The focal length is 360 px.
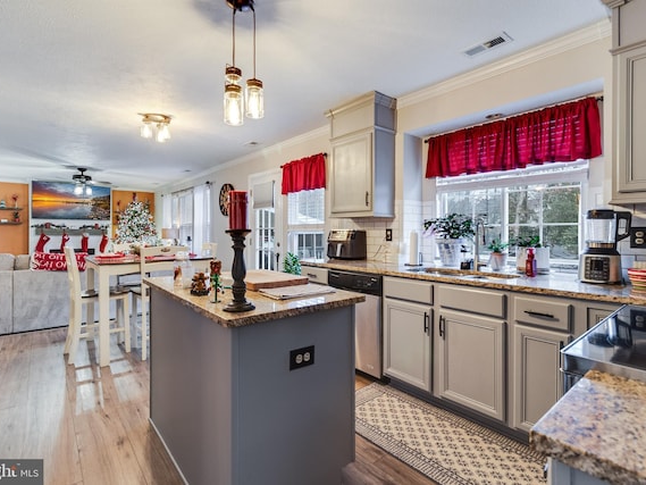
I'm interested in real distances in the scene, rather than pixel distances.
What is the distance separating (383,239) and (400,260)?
312 millimetres

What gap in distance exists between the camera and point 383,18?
2.14m

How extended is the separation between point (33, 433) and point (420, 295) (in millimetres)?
2580

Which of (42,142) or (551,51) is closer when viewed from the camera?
(551,51)

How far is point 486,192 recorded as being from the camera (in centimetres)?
313

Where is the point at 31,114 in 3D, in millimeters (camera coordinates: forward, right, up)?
(3832, -3037, 1336)

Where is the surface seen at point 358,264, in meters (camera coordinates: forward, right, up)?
(3.30, 0.32, -0.20)

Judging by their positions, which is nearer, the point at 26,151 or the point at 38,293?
the point at 38,293

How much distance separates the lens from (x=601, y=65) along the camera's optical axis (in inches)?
86.8

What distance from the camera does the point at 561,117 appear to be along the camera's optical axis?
8.23ft

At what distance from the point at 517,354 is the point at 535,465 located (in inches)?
21.7

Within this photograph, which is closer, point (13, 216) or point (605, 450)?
point (605, 450)

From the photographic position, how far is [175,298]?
5.60ft

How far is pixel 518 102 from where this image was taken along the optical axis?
262cm

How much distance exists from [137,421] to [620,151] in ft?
10.8

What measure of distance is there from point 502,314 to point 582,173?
1259 millimetres

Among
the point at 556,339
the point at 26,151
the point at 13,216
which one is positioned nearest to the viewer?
the point at 556,339

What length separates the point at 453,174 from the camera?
3.23 meters

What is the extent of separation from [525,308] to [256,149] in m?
4.25

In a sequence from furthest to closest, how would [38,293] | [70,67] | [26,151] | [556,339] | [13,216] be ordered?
1. [13,216]
2. [26,151]
3. [38,293]
4. [70,67]
5. [556,339]

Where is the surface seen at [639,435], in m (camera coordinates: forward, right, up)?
(0.56, 0.50, -0.30)

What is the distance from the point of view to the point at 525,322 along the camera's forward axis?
2.04m

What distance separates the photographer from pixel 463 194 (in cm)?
329
